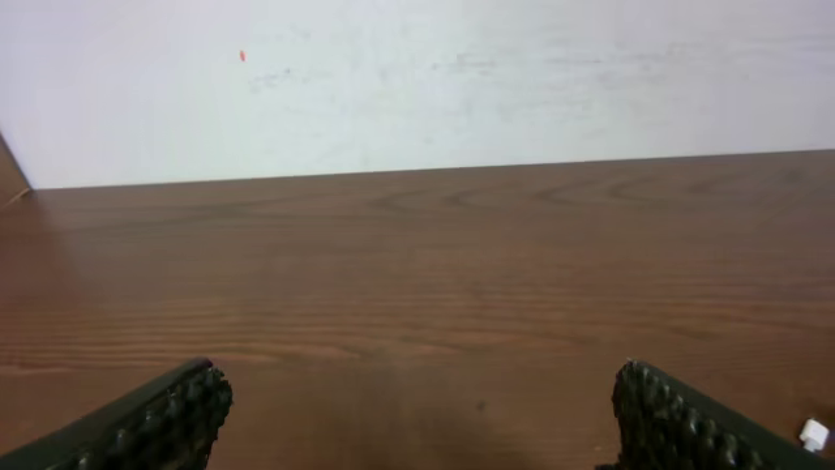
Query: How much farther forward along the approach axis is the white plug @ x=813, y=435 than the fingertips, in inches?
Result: 4.0
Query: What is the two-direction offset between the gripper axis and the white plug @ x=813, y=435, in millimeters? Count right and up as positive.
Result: (+233, -144)
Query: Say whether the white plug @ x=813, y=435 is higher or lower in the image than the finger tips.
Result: lower
